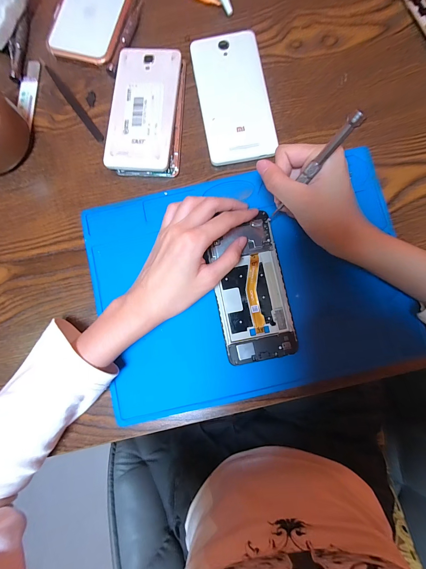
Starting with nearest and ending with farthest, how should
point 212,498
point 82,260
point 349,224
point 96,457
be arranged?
1. point 349,224
2. point 82,260
3. point 212,498
4. point 96,457

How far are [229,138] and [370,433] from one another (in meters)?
0.506

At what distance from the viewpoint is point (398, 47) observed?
0.291 m

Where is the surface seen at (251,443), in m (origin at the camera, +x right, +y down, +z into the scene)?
(0.060, 0.249, 0.397)

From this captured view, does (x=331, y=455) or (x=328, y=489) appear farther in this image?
(x=331, y=455)

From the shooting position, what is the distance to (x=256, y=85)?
28.3 centimetres

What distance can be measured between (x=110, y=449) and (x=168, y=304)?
1.279 ft

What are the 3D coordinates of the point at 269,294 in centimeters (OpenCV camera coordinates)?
(5.9, 1.0, 26.0)

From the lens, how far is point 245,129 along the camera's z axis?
0.904ft

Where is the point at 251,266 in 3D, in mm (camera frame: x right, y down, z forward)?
(40, -18, 263)

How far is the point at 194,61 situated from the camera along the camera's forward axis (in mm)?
288

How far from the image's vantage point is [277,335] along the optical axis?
0.827 ft

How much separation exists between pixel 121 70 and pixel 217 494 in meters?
0.554

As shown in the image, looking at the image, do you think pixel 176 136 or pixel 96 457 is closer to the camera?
pixel 176 136

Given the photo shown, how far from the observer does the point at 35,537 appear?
33.0cm

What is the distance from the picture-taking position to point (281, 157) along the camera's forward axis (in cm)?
21.9

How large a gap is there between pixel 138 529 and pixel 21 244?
0.476m

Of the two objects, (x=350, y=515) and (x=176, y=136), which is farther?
(x=350, y=515)

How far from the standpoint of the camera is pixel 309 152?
8.26 inches

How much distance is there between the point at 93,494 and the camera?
0.406 m

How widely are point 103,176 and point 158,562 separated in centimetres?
57.7

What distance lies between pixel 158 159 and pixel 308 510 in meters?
0.446

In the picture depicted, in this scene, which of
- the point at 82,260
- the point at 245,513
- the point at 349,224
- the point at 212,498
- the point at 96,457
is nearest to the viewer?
the point at 349,224
